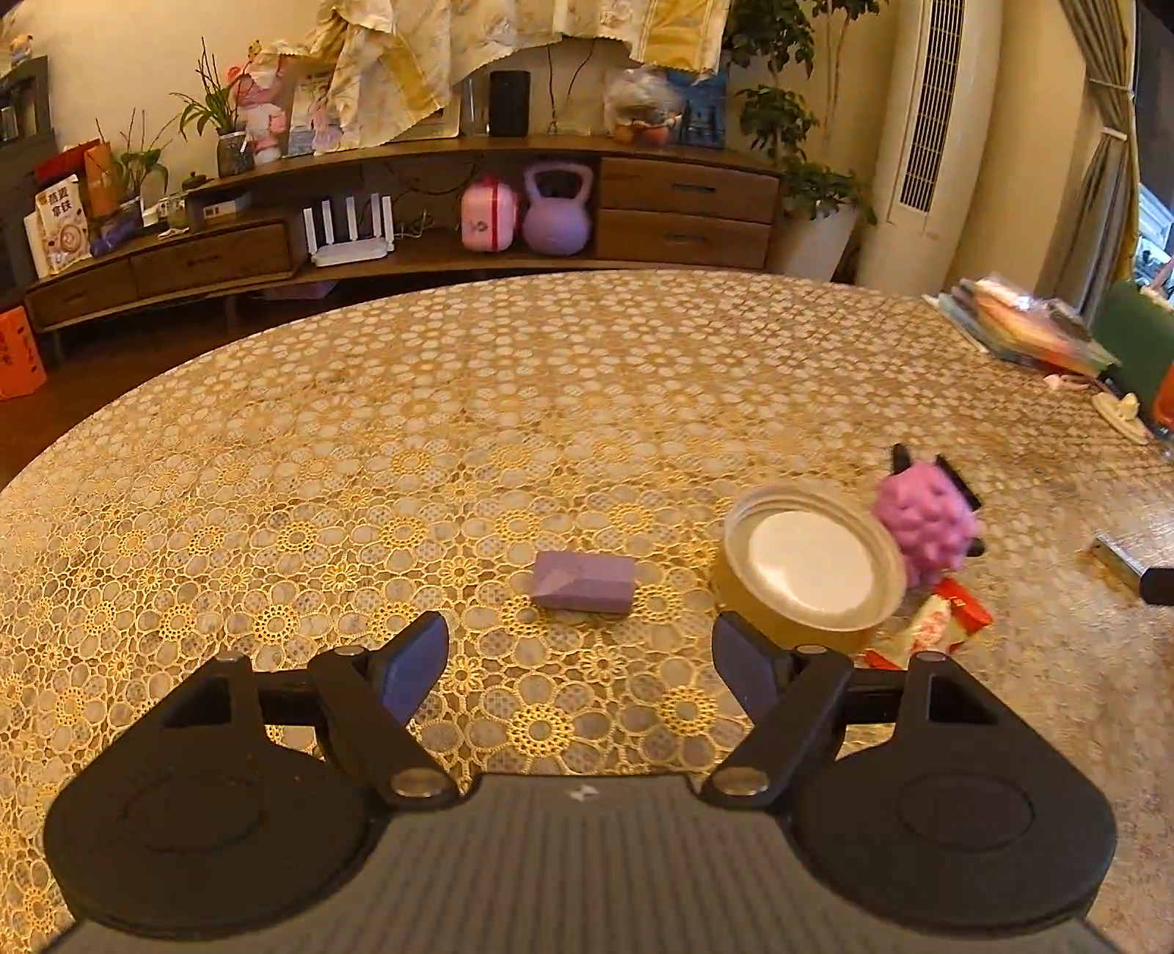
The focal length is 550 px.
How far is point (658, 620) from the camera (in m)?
0.200
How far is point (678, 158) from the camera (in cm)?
123.7
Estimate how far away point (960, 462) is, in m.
0.289
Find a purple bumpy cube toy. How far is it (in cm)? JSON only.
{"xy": [927, 527], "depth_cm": 19.3}
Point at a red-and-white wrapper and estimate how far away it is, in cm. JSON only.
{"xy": [932, 624], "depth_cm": 17.7}
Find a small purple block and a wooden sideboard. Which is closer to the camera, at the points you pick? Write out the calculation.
Small purple block: pixel (584, 582), depth ≈ 19.6 cm
Wooden sideboard: pixel (441, 213), depth ≈ 151.4 cm
Comparison: 19.6 < 151.4
Answer: small purple block
